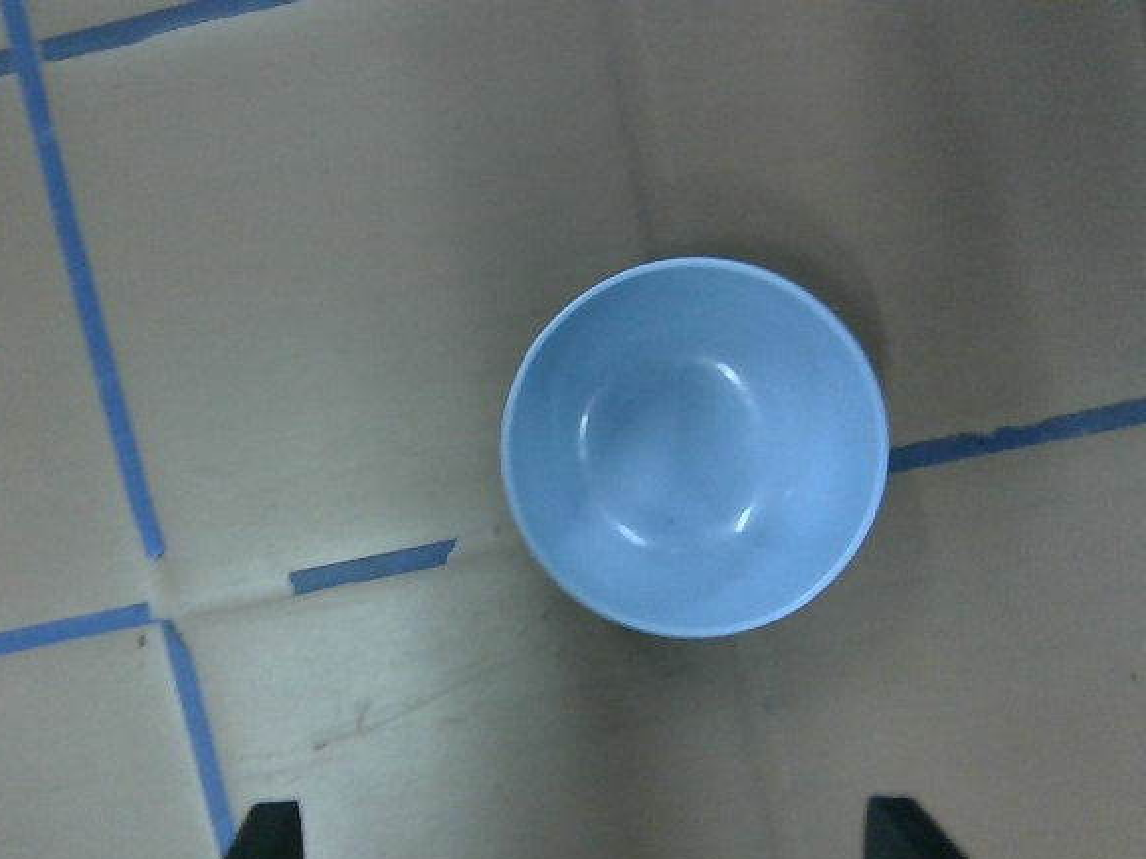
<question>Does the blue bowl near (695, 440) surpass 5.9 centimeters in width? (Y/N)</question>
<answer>Y</answer>
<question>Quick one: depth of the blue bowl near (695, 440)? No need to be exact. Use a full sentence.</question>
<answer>The blue bowl near (695, 440) appears at a camera distance of 39 centimeters.</answer>
